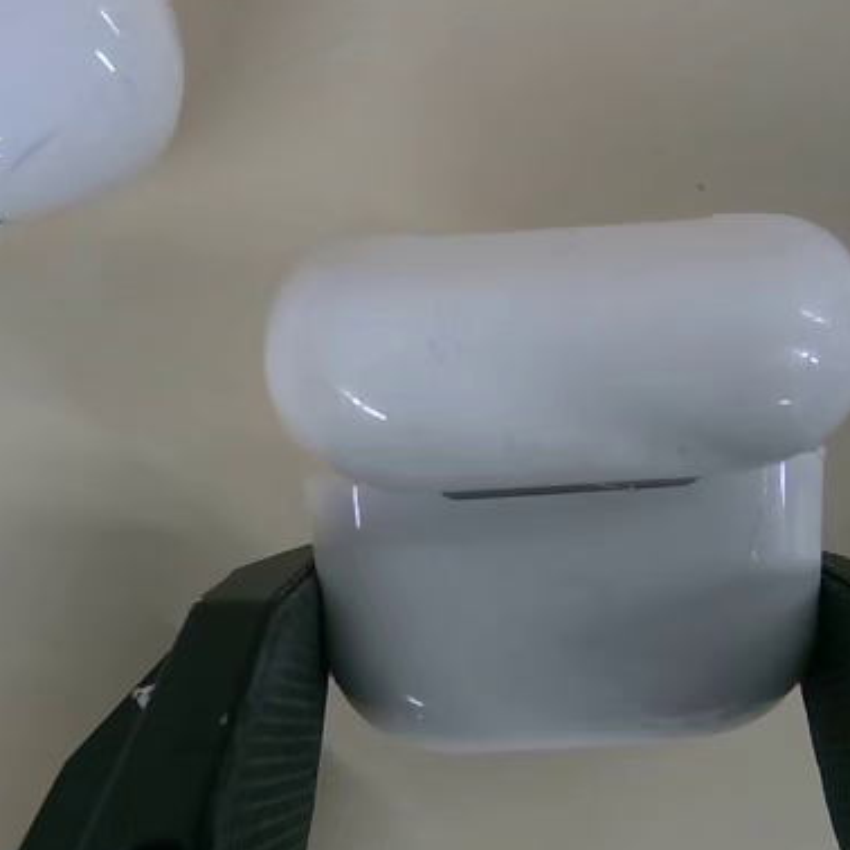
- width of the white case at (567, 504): 5 cm
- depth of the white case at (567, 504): 8 cm
